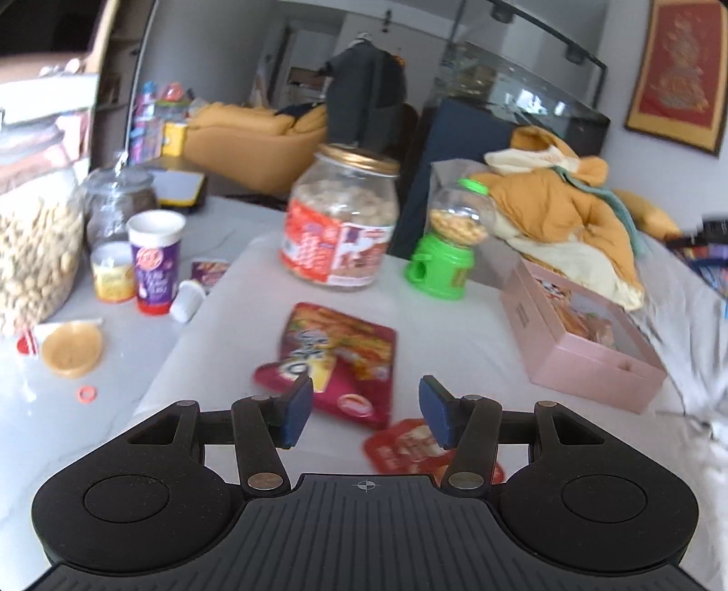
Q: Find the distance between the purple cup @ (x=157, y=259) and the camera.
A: approx. 0.364 m
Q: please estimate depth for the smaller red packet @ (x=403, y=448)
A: approx. 0.201 m
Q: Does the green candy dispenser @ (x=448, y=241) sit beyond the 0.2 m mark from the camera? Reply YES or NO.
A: YES
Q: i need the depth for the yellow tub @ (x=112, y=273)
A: approx. 0.370 m
